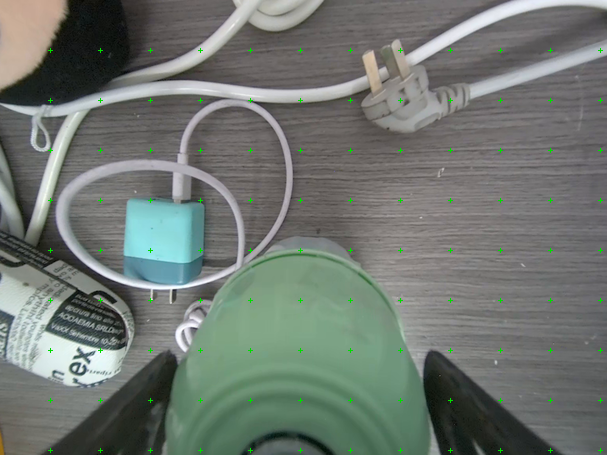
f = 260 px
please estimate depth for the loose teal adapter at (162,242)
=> 5.8 inches
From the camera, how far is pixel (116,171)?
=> 6.4 inches
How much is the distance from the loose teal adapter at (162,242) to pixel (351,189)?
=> 4.5 inches
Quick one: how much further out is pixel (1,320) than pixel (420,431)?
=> 3.0 inches
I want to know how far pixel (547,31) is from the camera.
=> 5.9 inches
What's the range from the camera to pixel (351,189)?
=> 6.5 inches
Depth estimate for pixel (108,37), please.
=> 5.3 inches
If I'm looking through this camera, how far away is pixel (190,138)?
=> 6.4 inches
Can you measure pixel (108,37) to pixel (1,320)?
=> 6.2 inches
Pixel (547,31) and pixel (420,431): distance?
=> 7.9 inches
